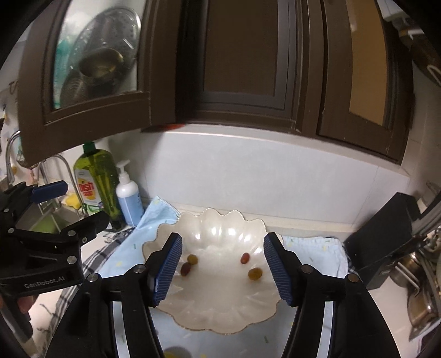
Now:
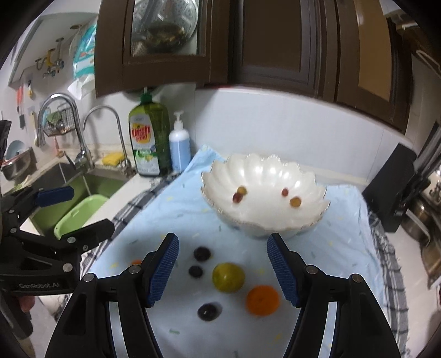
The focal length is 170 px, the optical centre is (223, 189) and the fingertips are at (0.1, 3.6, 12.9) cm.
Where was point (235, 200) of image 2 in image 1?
[184, 273]
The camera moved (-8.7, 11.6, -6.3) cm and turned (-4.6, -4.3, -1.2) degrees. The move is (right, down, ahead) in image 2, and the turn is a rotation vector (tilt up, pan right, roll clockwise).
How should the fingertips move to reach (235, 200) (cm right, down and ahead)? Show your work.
Match in image 1: (184, 273)
Lens distortion: too large to triangulate
Depth ≈ 38.5 cm
Right of the camera ≈ 2.9 cm
Down from the camera ≈ 2.5 cm
Offset = (right, down, depth) − fingertips = (2.9, 2.5, 38.5) − (0.1, 3.6, 12.9) = (2.8, -1.1, 25.6) cm
Between the fingers? no
